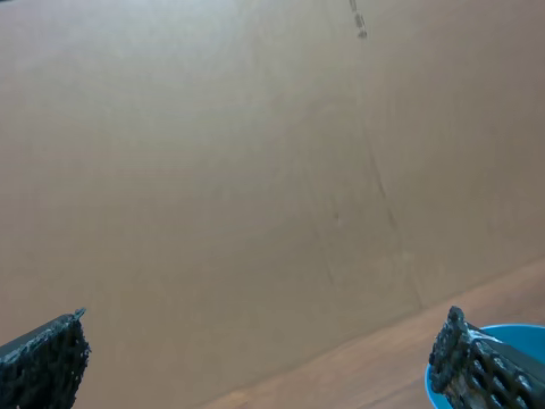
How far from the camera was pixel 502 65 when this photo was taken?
0.679 metres

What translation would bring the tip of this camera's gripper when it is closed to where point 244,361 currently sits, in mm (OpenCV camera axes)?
(-48, 250, 569)

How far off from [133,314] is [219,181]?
0.273 metres

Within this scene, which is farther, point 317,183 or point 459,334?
point 317,183

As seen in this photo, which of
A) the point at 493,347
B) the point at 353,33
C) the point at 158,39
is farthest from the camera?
the point at 353,33

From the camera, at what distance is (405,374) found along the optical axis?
21.68 inches

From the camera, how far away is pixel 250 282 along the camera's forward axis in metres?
0.652

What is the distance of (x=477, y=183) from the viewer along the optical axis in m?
0.695

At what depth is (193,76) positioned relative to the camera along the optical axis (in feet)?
1.988

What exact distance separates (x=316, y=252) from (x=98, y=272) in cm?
37.6

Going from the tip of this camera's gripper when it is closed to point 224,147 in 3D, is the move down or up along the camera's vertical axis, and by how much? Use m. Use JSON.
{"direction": "up", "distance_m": 0.131}

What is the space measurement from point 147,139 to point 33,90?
189 mm

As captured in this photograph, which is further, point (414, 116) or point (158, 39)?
point (414, 116)

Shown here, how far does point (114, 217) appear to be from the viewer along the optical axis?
60.9 centimetres

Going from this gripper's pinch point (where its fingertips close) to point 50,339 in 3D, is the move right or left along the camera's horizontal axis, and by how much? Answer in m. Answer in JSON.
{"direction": "left", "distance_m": 0.047}

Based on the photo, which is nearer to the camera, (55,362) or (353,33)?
(55,362)

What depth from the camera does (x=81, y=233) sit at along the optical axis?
0.603 metres

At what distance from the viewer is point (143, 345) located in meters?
0.636

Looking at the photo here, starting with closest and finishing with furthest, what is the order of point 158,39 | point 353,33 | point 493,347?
point 493,347 → point 158,39 → point 353,33

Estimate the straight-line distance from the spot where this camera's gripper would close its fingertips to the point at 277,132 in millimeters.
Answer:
562

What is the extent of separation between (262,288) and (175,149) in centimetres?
28.4

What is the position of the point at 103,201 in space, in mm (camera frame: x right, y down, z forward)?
(-279, -5, 604)

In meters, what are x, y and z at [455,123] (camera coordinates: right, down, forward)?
(0.336, -0.149, 0.678)

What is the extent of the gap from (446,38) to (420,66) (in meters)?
0.070

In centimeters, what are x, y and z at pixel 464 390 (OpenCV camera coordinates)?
(4.5, 4.4, 8.7)

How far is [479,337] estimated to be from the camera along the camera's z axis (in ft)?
0.269

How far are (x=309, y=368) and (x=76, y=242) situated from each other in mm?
451
